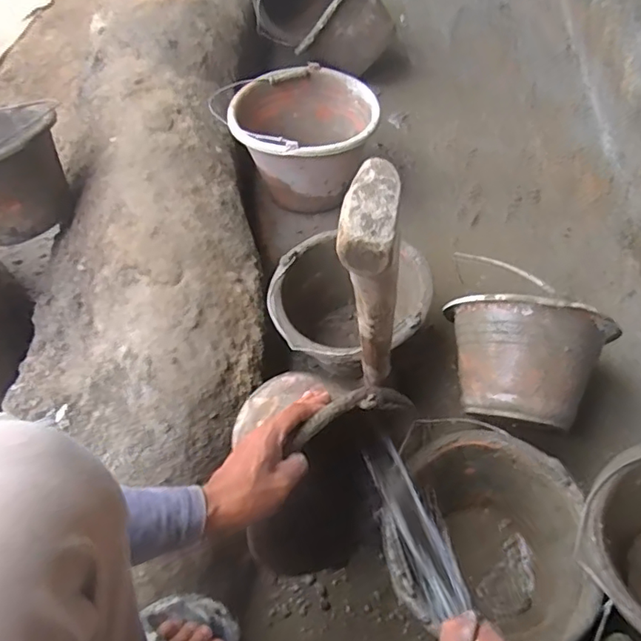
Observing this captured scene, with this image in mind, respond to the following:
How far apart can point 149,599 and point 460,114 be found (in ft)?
3.69

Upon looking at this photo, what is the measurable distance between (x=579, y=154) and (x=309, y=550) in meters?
0.98

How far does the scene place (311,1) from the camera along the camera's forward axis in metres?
1.28

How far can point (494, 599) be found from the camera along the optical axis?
73.9 cm

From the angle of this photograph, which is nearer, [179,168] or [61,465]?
[61,465]

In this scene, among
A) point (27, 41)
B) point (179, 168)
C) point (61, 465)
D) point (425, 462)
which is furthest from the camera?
point (27, 41)

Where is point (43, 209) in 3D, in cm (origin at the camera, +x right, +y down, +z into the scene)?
(-46.9, -18.9, 94.6)

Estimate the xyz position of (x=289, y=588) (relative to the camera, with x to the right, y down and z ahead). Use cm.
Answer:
(-4.3, 37.4, 77.7)

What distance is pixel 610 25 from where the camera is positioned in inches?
43.35

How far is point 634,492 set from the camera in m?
0.68

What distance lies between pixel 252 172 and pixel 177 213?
0.32 m

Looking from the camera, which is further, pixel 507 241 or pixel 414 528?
pixel 507 241

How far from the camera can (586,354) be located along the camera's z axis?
743 millimetres

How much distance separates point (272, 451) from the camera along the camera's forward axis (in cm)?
55.2

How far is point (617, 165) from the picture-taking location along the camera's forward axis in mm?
1078

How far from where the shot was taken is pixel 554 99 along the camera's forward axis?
124.4cm

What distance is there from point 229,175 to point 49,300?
15.30 inches

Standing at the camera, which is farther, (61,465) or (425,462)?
(425,462)

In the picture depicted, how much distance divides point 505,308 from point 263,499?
0.42 m

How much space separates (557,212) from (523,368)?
498mm

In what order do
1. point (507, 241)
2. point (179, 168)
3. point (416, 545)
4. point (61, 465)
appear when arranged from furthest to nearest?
point (507, 241)
point (179, 168)
point (416, 545)
point (61, 465)

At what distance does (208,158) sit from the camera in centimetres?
98.9

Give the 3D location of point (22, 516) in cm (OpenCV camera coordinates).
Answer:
(-12.1, 7.9, 23.1)
